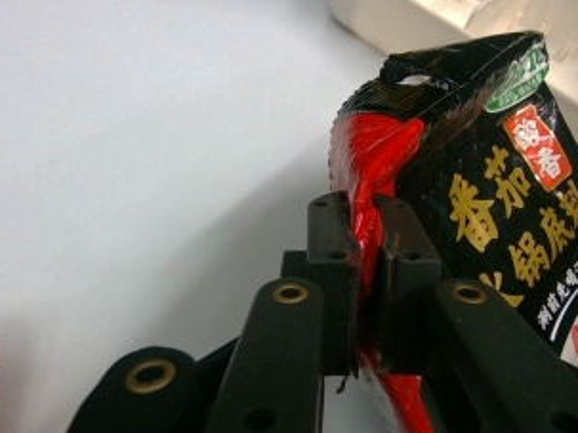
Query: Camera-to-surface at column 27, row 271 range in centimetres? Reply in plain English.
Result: That's 18.5 centimetres.
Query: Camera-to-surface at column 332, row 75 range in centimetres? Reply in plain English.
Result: That's 27.8 centimetres.
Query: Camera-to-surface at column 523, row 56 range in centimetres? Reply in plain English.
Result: That's 13.6 centimetres.
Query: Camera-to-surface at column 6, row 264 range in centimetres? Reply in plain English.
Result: That's 18.5 centimetres.
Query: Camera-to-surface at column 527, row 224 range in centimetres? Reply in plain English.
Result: That's 13.1 centimetres.
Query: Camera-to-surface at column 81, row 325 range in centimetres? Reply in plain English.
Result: That's 17.5 centimetres.
